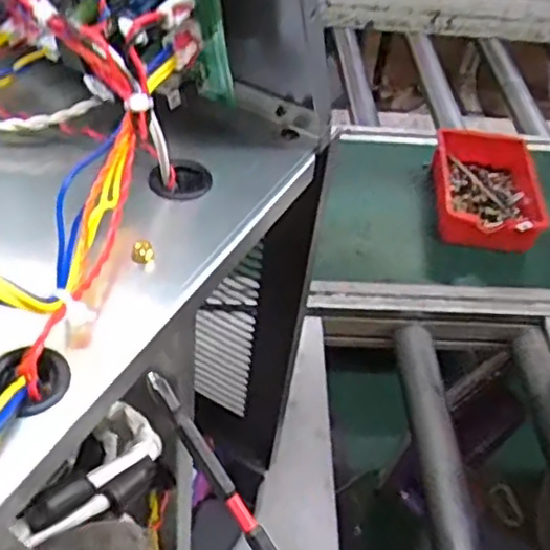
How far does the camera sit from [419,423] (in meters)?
0.800

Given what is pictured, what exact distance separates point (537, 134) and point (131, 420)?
1.103 m

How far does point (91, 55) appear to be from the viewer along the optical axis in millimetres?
299

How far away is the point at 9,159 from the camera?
35.8 cm

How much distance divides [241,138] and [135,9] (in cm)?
11.3

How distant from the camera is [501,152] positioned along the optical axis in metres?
1.062

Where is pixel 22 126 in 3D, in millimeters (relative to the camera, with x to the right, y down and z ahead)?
(-122, -72, 338)

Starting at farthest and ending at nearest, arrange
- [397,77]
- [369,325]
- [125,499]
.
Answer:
[397,77] → [369,325] → [125,499]

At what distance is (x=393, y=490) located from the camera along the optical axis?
1499 millimetres

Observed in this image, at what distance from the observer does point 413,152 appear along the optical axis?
3.585 ft

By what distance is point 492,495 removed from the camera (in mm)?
1280

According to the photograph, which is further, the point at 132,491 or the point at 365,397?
the point at 365,397

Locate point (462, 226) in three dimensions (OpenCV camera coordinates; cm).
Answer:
(25.5, -6.6, 96.5)

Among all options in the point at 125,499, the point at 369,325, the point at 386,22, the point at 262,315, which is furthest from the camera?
the point at 369,325

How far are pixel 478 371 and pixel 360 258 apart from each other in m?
0.572

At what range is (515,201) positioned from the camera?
1.017 m

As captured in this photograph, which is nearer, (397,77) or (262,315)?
(262,315)

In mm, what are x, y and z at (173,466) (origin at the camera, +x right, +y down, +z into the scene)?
(-62, 117, 436)

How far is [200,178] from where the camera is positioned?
342mm

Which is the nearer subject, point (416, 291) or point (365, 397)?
point (416, 291)

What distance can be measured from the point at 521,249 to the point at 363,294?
9.42 inches

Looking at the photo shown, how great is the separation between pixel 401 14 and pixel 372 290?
36.9 cm

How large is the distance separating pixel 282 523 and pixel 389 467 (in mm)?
885
